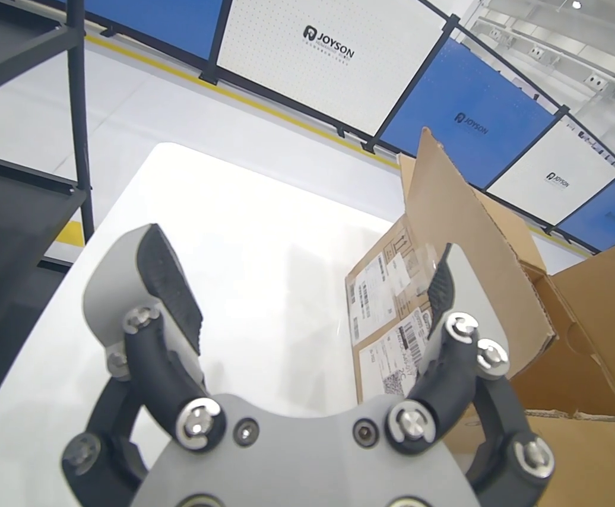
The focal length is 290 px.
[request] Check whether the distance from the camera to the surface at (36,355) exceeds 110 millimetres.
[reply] Yes
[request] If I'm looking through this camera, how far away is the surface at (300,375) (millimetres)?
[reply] Approximately 349 millimetres.
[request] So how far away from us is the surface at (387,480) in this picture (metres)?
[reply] Around 0.057 metres.
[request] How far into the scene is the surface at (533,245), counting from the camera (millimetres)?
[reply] Depth: 486 millimetres.
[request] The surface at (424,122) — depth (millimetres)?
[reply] Close to 2439 millimetres.
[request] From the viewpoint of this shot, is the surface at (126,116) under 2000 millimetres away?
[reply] Yes
